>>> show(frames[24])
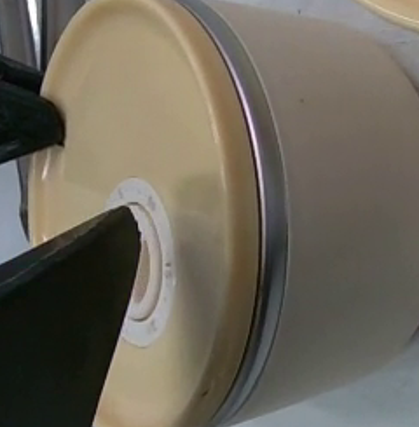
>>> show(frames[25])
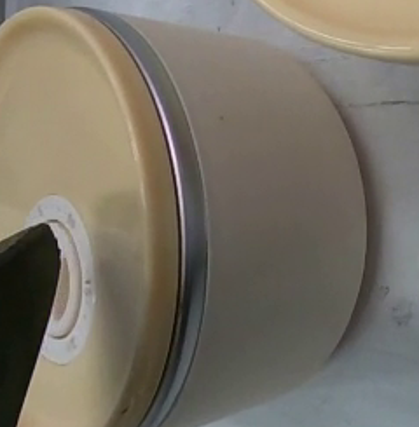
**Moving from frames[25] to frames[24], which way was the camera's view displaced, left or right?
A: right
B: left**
B

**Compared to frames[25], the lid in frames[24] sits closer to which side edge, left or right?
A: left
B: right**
B

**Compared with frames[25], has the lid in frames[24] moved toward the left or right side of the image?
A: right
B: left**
A

